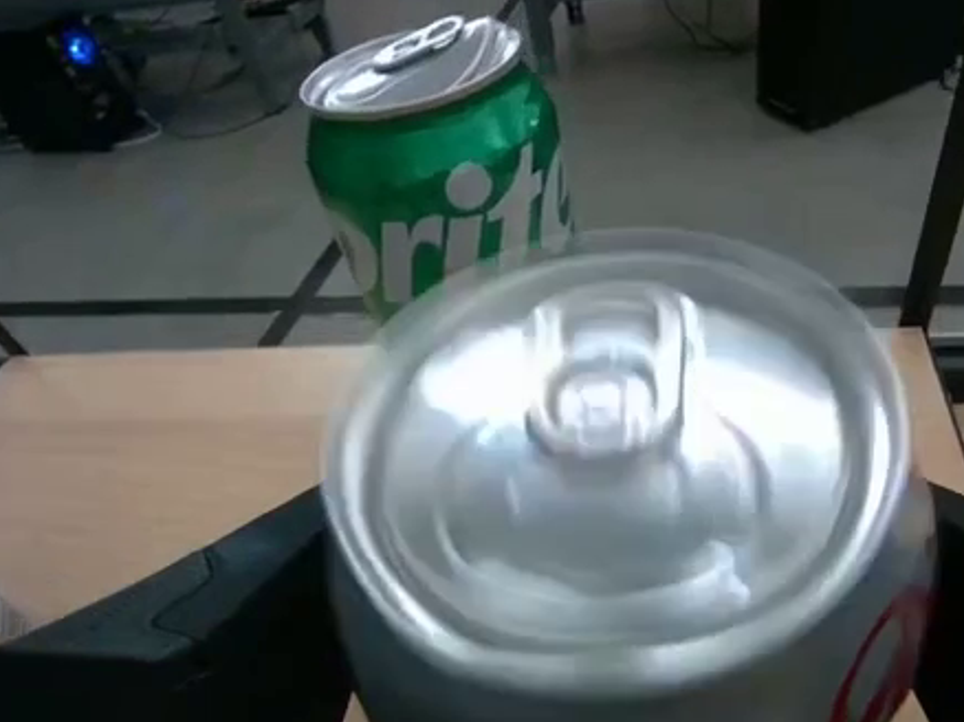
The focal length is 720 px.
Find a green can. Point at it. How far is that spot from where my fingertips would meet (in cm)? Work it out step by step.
Where the fingertips would meet: at (640, 498), depth ≈ 10.9 cm
Green can: at (447, 163), depth ≈ 16.4 cm
Ahead = object depth − fingertip depth = 16.4 − 10.9 = 5.5 cm
Right of the fingertips ≈ -3.9 cm
Down from the fingertips ≈ -6.7 cm
Total distance = √(ahead² + right² + down²) = √(5.5² + (-3.9)² + (-6.7)²) = 9.5 cm
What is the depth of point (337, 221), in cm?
17.9
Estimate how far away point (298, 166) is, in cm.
239.4
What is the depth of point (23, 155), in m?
2.917
